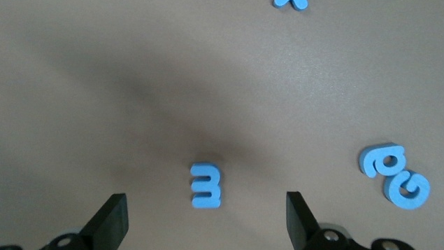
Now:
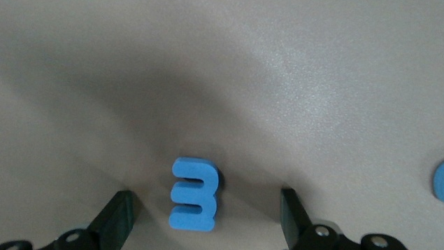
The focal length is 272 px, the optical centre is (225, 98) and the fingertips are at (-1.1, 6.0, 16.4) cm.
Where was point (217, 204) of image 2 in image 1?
[221, 190]
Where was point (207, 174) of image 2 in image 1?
[212, 172]
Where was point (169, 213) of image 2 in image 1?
[191, 199]
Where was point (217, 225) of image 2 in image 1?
[222, 203]
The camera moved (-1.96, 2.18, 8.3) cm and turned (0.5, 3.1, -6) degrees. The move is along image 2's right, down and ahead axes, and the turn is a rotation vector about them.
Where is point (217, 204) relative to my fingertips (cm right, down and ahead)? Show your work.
Same point in image 1: (221, 190)
Lens distortion: small
Corrected for the turn = (221, 190) rotated by (-0.5, -3.1, 6) degrees = (196, 191)
Parallax in x = 196 − 217 = -21 px
Pixels from centre = 196 − 225 = -29 px
Depth = (focal length × move right − pixels from centre × move ahead) / parallax = (272 × (-1.96) − (-29) × 8.3) / (-21) = (-533.12 − (-240.7)) / (-21) = -292.42 / (-21) = 13.9 cm
Right of the camera = (x − centre x) × depth / focal length = (217 − 225) × 13.9 / 272 = -0.4 cm
Down from the camera = (y − centre y) × depth / focal length = (204 − 98) × 13.9 / 272 = 5.4 cm
From the fingertips = (right, down, depth) − fingertips = (-0.4, 5.4, 13.9) − (-1.1, 6.0, 16.4) = (0.7, -0.6, -2.5) cm
Would closing now pinch that exact spot? yes
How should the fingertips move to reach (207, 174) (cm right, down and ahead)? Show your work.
Same point in image 1: (212, 172)
Lens distortion: small
Corrected for the turn = (212, 172) rotated by (-0.5, -3.1, 6) degrees = (189, 172)
Parallax in x = 189 − 207 = -18 px
Pixels from centre = 189 − 225 = -36 px
Depth = (focal length × move right − pixels from centre × move ahead) / parallax = (272 × (-1.96) − (-36) × 8.3) / (-18) = (-533.12 − (-298.8)) / (-18) = -234.32 / (-18) = 13.0 cm
Right of the camera = (x − centre x) × depth / focal length = (207 − 225) × 13.0 / 272 = -0.9 cm
Down from the camera = (y − centre y) × depth / focal length = (174 − 98) × 13.0 / 272 = 3.6 cm
From the fingertips = (right, down, depth) − fingertips = (-0.9, 3.6, 13.0) − (-1.1, 6.0, 16.4) = (0.2, -2.4, -3.4) cm
Would closing now pinch that exact spot? no
